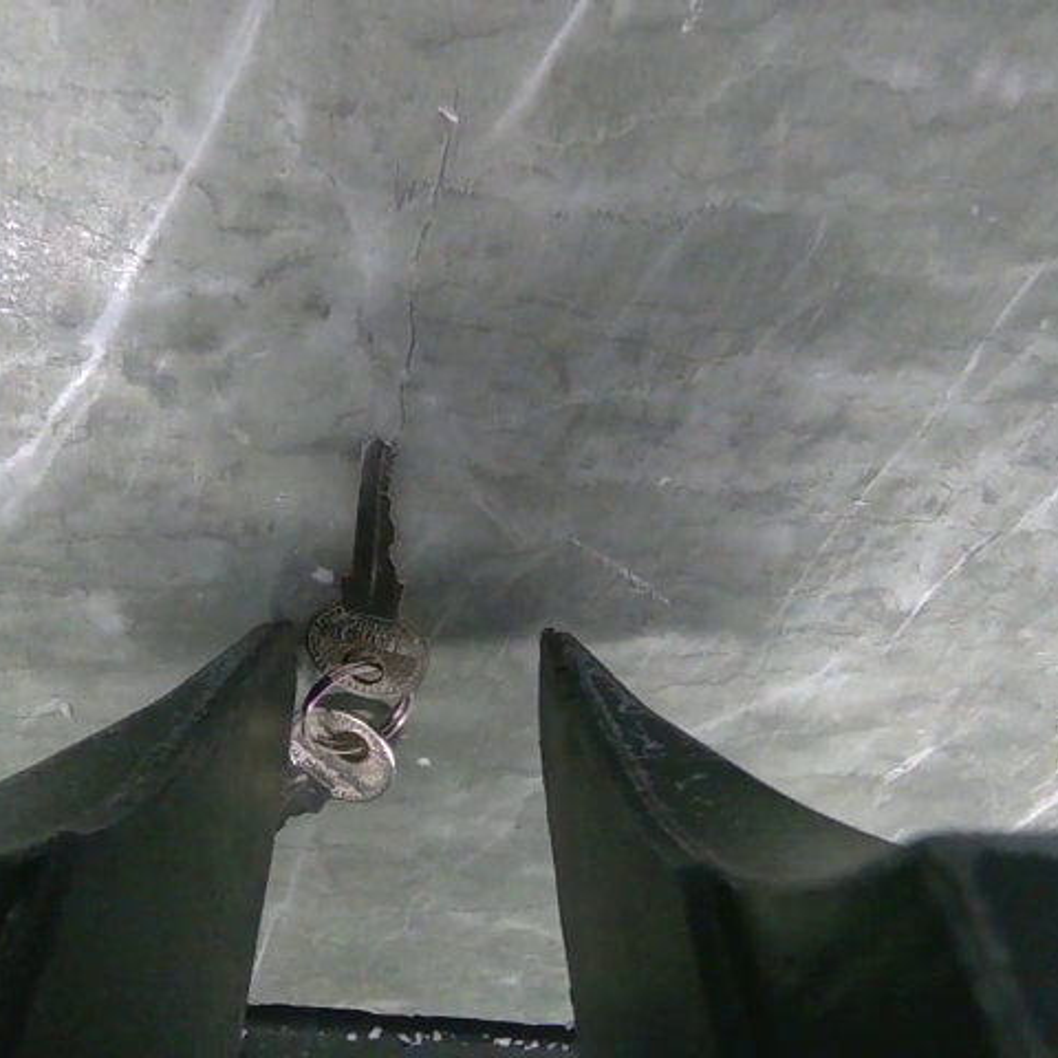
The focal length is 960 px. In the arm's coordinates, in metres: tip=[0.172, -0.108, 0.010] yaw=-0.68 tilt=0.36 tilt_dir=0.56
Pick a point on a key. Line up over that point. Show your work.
Key: at (373, 530)
Spot straight below the gripper: (413, 635)
Error right in the picture ≈ -0.006 m
Error up in the picture ≈ 0.020 m
Picture right, in the arm's axes = (cos(yaw), sin(yaw)) = (cos(-0.68), sin(-0.68)) = (0.778, -0.629)
Picture up, in the arm's axes = (-sin(yaw), cos(yaw)) = (0.629, 0.778)
Move = error right * picture right + error up * picture up = -0.006 * (0.778, -0.629) + 0.020 * (0.629, 0.778) = (0.008, 0.019) m
Goal = tip + move = (0.172, -0.108) + (0.008, 0.019) = (0.180, -0.089) m
Distance to move = sqrt(0.008^2 + 0.019^2) = 0.021 m
Lined up before moving (within 0.02 m)? 0.021 >= 0.02, so no
